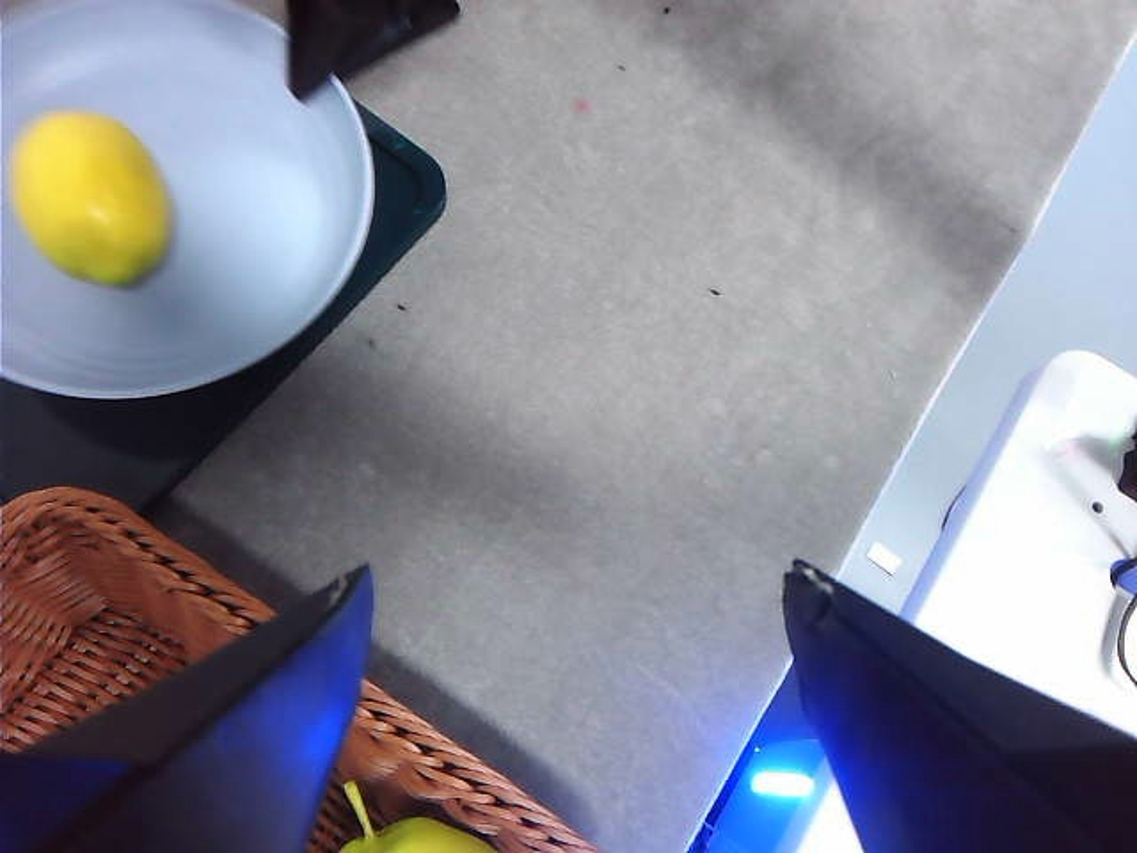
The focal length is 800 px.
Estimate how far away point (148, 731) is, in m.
0.07
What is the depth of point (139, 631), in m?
0.34
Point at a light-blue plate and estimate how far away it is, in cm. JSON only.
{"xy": [269, 214], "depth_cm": 41.4}
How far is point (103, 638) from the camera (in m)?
0.34
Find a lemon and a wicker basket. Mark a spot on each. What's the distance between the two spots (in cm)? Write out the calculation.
Lemon: pixel (89, 198), depth ≈ 34.1 cm
Wicker basket: pixel (107, 606), depth ≈ 34.6 cm
Difference across the image ≈ 17.3 cm
Depth difference = 34.6 - 34.1 = 0.5 cm
Total distance = sqrt(difference across the image^2 + depth difference^2) = sqrt(17.3^2 + 0.5^2) = 17.3 cm
